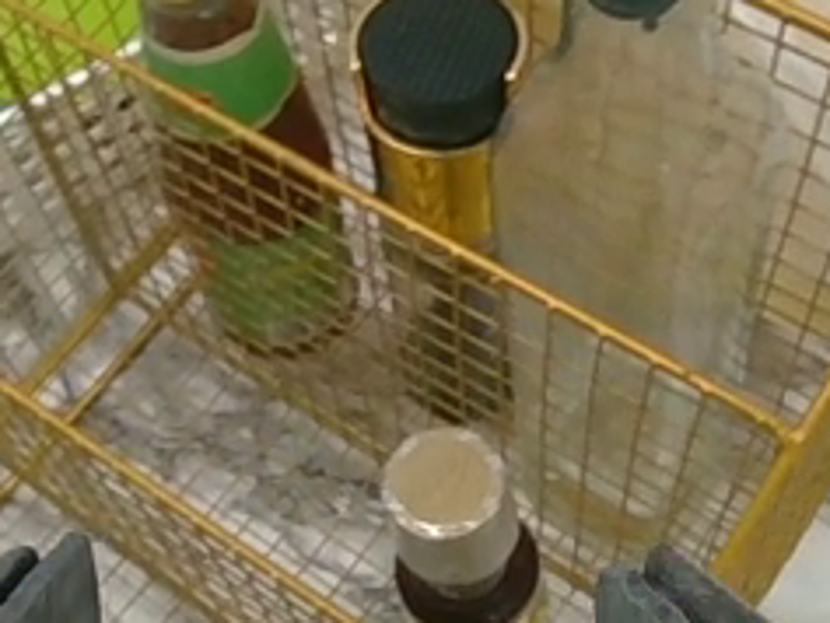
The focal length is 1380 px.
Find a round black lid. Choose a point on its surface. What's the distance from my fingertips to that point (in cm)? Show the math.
Where the fingertips would meet: at (349, 582), depth ≈ 14.9 cm
Round black lid: at (443, 40), depth ≈ 33.1 cm
Ahead = object depth - fingertip depth = 33.1 - 14.9 = 18.2 cm
Right of the fingertips ≈ 1.5 cm
Down from the fingertips ≈ -10.7 cm
Total distance = sqrt(ahead^2 + right^2 + down^2) = sqrt(18.2^2 + 1.5^2 + (-10.7)^2) = 21.2 cm
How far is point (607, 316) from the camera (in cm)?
31.6
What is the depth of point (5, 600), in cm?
12.5
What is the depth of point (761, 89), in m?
0.29
